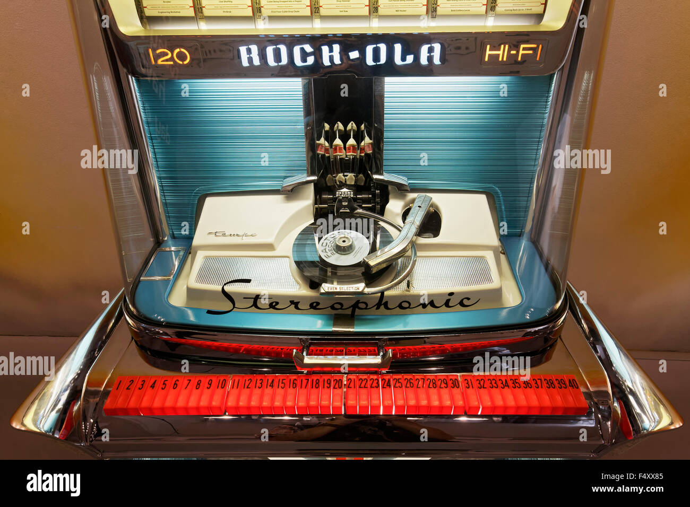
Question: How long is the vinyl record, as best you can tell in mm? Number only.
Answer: 165

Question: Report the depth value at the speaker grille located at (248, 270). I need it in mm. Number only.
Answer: 961

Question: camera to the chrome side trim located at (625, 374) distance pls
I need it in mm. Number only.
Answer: 929

